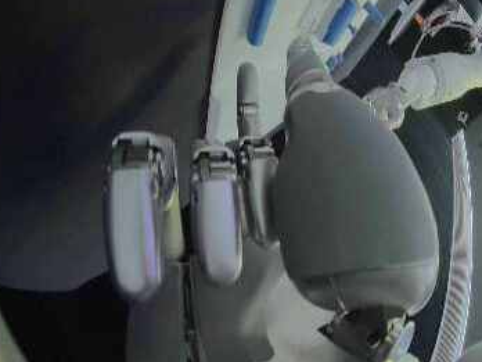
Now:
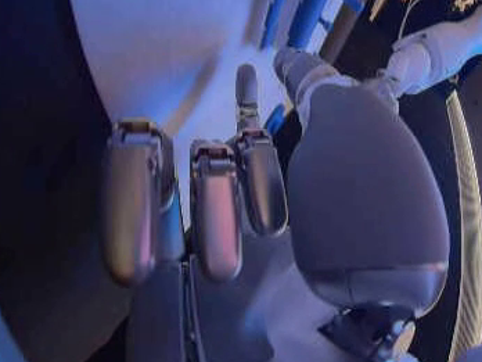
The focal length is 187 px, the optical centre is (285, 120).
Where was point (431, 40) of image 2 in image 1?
[438, 65]
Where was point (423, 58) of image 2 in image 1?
[429, 79]
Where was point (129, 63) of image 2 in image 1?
[242, 5]
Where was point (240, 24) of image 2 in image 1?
[300, 9]
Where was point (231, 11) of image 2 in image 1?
out of view
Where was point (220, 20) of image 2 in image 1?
[291, 2]
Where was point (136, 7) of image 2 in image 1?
out of view
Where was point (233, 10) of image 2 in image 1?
out of view
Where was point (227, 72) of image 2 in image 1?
[283, 41]
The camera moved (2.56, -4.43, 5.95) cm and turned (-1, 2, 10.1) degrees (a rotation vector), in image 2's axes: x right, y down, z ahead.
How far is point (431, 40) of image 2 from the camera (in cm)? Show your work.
Match in image 1: (438, 65)
Lens distortion: too large to triangulate
Depth by eye ≈ 37.4 cm
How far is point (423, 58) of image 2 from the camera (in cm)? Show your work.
Match in image 1: (429, 79)
Lens distortion: too large to triangulate
Depth by eye ≈ 37.0 cm
